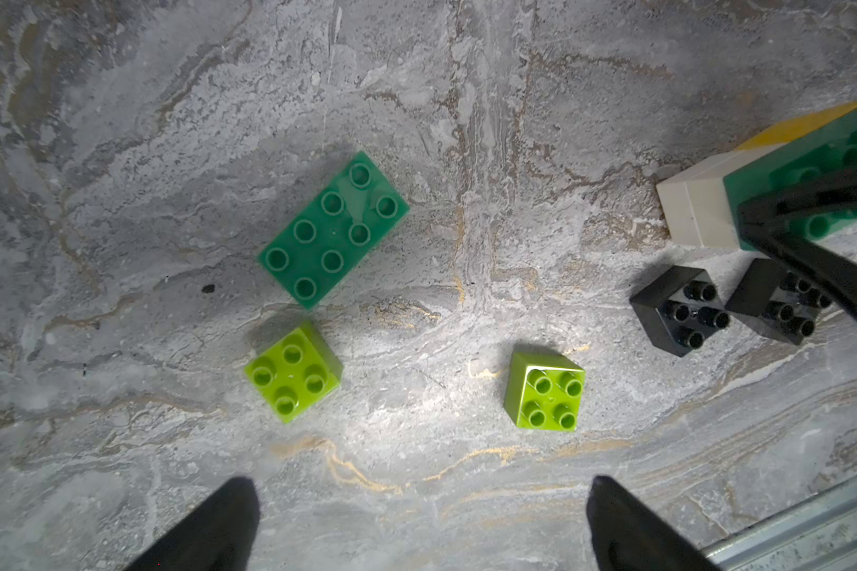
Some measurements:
The left-right offset of the lime brick at x=295, y=373 with respect to the end effector is 58 mm to the left.
The depth of the lime brick at x=295, y=373 is 161 mm.
